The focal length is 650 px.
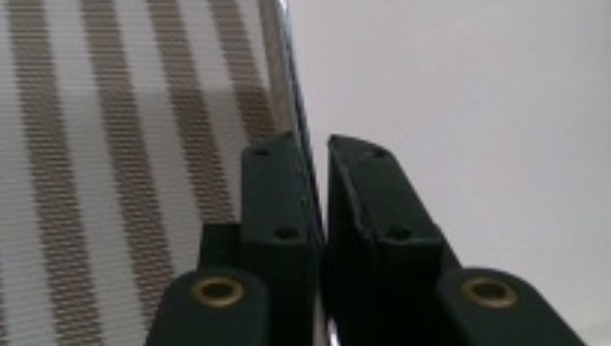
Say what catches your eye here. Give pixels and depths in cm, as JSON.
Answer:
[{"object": "tray", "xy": [523, 64], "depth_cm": 17.8}]

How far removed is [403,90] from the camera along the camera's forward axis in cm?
16.0

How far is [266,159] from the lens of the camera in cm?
9.7

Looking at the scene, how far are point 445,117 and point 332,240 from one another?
8.0cm

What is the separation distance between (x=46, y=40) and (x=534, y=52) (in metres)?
0.14

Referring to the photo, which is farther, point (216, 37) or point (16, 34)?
point (216, 37)

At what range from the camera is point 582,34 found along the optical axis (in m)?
0.19

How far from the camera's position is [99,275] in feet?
0.56

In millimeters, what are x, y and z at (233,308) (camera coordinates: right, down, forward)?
(-8, 14, 68)

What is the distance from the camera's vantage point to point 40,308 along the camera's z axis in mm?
161

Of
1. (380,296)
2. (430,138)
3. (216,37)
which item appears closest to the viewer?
(380,296)

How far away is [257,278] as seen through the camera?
2.87 inches

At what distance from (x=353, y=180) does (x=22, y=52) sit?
0.446ft

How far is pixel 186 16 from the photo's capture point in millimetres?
218

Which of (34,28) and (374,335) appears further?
(34,28)

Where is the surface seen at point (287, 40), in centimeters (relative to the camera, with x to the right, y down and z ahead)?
(-0.3, -2.2, 10.6)

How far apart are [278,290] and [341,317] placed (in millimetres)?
16

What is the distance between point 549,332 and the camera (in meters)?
0.07
